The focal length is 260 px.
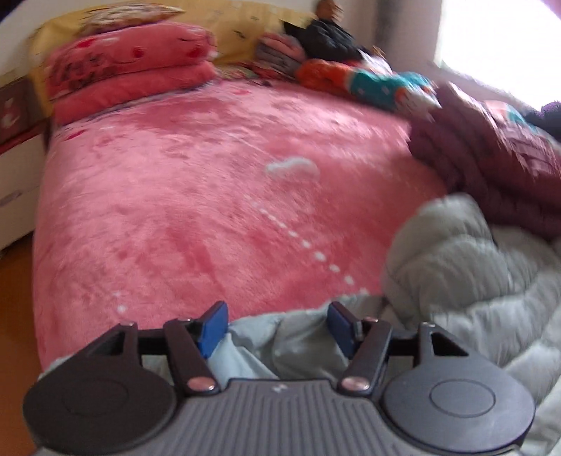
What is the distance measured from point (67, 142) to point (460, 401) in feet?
2.463

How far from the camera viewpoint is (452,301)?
13.1 cm

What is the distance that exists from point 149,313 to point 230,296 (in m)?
0.061

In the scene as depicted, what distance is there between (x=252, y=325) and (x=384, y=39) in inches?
107.74

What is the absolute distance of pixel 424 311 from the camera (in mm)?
136

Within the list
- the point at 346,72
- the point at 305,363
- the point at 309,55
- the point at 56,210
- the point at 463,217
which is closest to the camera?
the point at 305,363

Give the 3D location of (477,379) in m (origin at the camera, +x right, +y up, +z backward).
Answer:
(0.055, -0.037, -0.050)

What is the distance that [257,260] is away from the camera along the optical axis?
217 millimetres

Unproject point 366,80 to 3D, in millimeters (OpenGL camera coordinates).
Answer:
(330, 625, -806)

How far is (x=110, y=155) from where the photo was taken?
0.370 meters

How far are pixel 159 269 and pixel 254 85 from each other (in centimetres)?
102.1

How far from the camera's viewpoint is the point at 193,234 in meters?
0.233

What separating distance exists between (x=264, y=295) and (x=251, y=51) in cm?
162.8

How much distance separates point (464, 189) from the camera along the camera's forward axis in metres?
0.297

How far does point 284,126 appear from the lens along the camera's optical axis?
517mm

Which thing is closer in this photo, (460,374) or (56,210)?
(460,374)

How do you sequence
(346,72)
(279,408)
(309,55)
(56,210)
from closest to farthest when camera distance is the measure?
(279,408), (56,210), (346,72), (309,55)

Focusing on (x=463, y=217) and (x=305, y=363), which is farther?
(x=463, y=217)

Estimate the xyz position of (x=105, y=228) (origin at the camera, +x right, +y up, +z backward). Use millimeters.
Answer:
(-179, 18, -226)

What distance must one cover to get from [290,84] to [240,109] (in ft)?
1.977

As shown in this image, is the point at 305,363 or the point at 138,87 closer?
the point at 305,363

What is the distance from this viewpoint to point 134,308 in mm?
165

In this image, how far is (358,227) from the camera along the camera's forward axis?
0.871 ft
